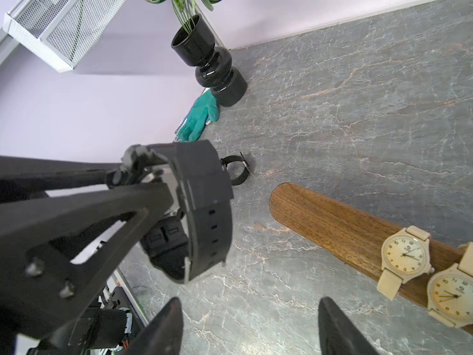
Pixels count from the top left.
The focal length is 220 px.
Pushing the beige watch @ (458, 288) leftward: does that bring it nearer the image centre?
yes
In photo terms, if a rope tied to the cream watch @ (406, 245) is pulled rightwards, does the cream watch @ (406, 245) move away from the centre or toward the centre?
away from the centre
Is the beige watch @ (458, 288) inside a full-height crop that spans from the image's right edge to the gripper?
yes
Sweeping your eyes across from the right edge, would the long brown wooden stand @ (342, 229) be seen after or before the midpoint?
before
Someone who gets it right says the cream watch @ (406, 245) is on which side of the gripper in the camera view, right or left?
right
